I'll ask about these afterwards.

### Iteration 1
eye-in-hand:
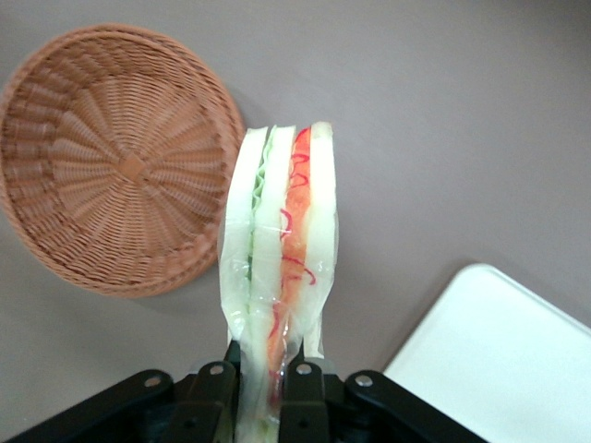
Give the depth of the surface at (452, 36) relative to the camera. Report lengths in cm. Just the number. 39.8

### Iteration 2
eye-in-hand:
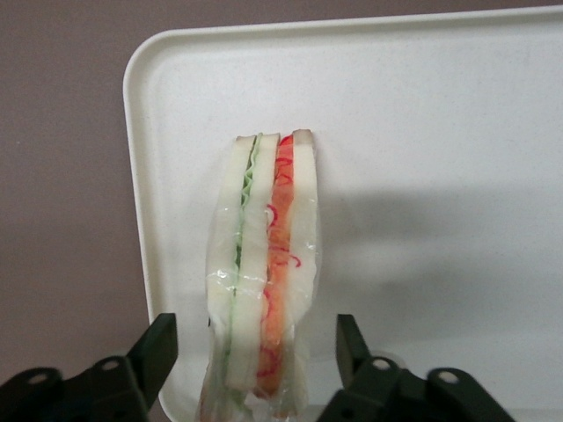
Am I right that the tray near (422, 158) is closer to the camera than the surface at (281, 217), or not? no
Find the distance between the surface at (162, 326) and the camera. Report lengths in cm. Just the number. 13.7

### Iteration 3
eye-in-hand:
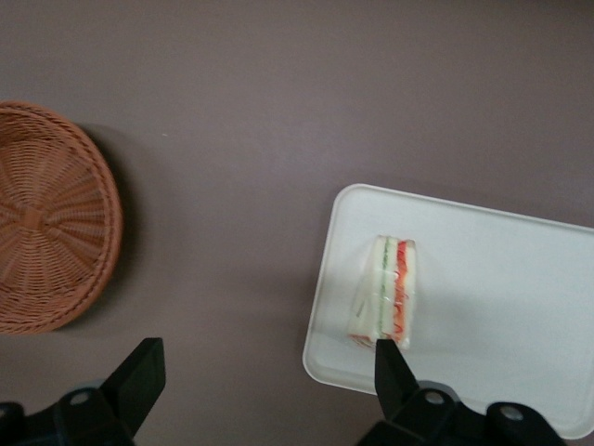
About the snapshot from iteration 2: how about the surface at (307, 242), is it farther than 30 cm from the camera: no
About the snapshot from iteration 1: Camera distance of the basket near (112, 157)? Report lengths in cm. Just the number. 42.7
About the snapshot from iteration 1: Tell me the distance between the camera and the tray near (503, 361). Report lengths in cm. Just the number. 44.5
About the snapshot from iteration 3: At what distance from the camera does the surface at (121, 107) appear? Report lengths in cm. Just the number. 48.3
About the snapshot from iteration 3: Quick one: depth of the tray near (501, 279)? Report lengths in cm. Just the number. 45.3
